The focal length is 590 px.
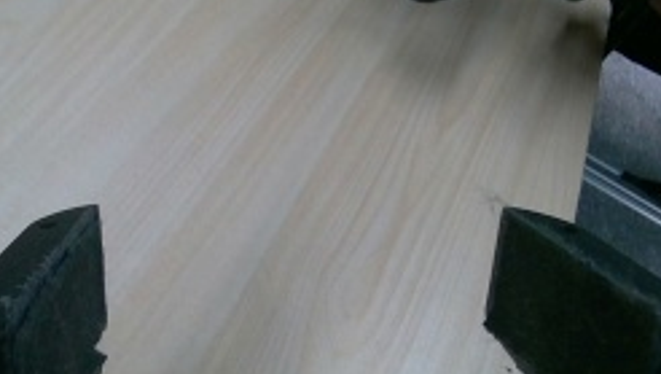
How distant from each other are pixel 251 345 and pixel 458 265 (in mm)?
91

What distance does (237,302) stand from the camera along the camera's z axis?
0.19 metres

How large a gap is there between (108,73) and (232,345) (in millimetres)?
116

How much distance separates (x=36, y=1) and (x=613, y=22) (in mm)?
325

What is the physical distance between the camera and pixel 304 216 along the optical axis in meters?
0.22

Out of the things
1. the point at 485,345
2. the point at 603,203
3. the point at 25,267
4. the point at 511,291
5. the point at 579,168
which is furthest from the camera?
the point at 603,203

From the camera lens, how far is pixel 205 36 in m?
0.25

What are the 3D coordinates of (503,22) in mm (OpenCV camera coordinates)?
(94, -90, 340)

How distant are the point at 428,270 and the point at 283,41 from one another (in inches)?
4.76

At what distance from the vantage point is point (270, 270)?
0.648 feet

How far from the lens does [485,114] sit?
0.29 meters

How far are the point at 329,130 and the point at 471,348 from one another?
0.10m

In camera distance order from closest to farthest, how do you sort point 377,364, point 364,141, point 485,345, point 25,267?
1. point 25,267
2. point 377,364
3. point 485,345
4. point 364,141

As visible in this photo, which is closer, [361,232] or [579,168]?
[361,232]

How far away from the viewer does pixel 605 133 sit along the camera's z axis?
5.122ft

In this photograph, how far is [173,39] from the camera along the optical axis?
242 millimetres

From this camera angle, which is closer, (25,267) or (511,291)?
(25,267)

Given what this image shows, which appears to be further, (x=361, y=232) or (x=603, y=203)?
(x=603, y=203)

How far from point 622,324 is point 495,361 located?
0.473 feet

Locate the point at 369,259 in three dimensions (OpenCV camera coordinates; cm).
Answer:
(1.3, 2.7, 21.6)

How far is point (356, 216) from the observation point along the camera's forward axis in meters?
0.23

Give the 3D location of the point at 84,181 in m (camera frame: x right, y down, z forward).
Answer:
(-0.083, -0.002, 0.189)

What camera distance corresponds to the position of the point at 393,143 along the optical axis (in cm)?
25.5
